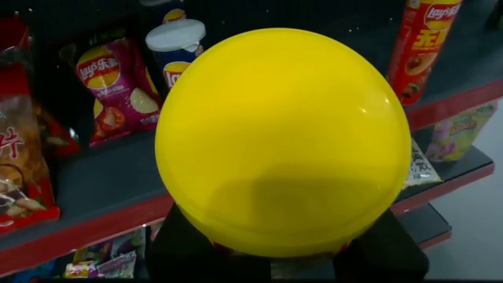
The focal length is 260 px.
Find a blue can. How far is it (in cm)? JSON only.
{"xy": [174, 39], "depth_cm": 27.7}
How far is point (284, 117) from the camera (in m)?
0.066
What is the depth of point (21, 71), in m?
0.431
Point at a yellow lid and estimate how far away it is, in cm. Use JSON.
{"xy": [284, 136], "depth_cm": 6.4}
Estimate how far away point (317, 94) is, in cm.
6.8
